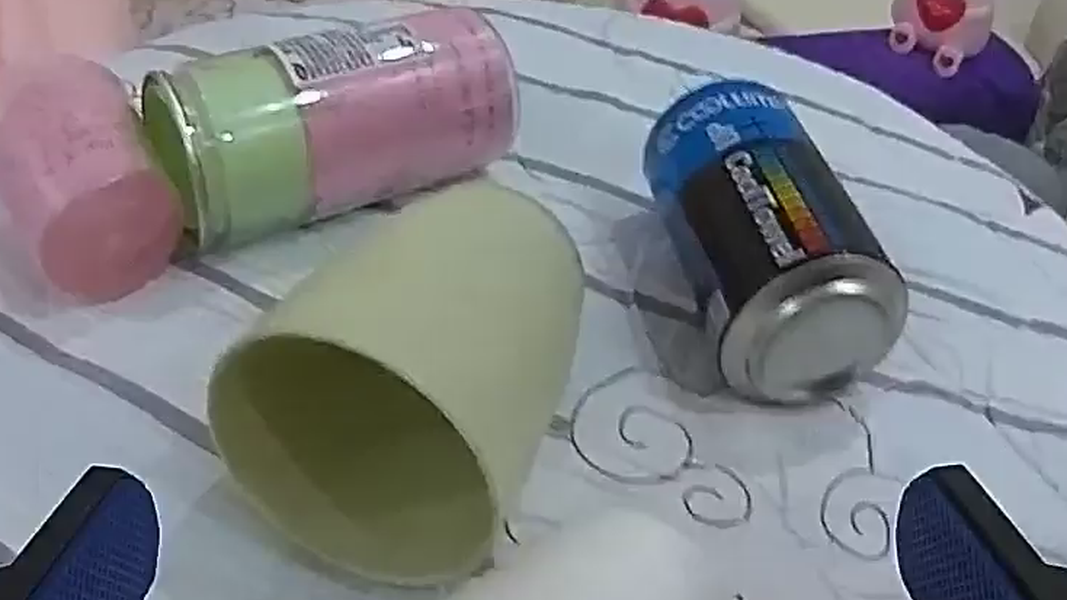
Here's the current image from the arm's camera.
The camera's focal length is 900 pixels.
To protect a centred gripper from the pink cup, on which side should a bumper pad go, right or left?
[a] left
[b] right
a
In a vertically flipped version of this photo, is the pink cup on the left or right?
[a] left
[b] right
a
